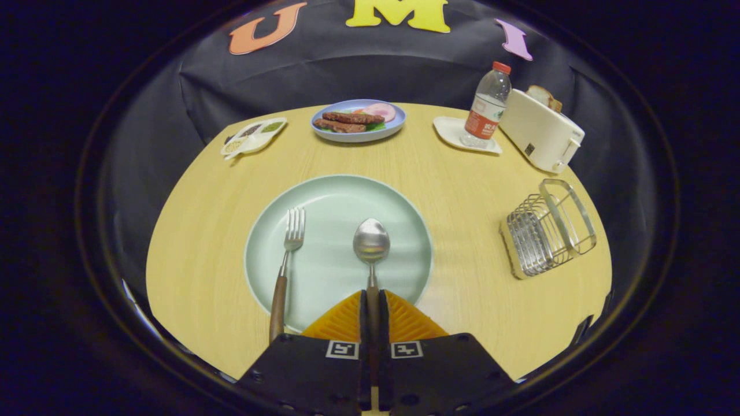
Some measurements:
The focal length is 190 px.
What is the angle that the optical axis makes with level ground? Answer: about 58 deg
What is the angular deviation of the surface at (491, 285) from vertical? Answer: about 90 deg
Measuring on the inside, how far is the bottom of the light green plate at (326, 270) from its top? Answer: about 2.4 cm
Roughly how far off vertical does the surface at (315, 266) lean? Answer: about 88 deg
